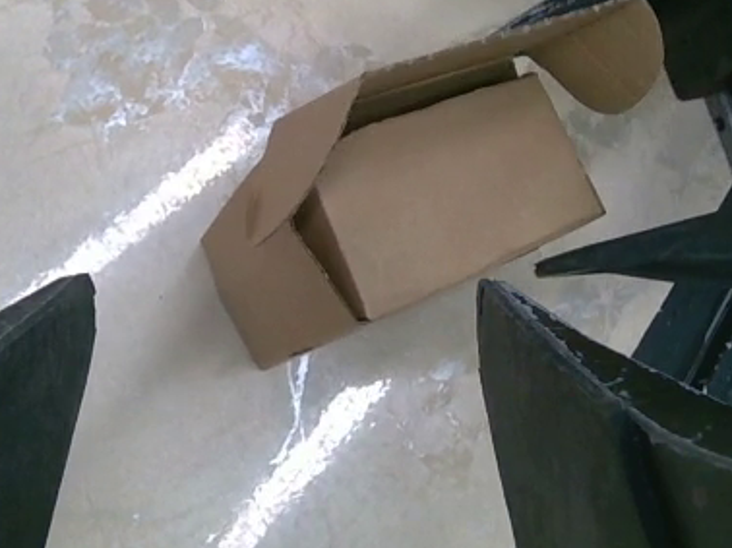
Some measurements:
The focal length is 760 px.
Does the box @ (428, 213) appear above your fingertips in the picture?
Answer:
Yep.
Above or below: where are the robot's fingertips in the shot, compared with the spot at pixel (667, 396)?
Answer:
Above.
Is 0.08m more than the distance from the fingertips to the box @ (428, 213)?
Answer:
Nope.
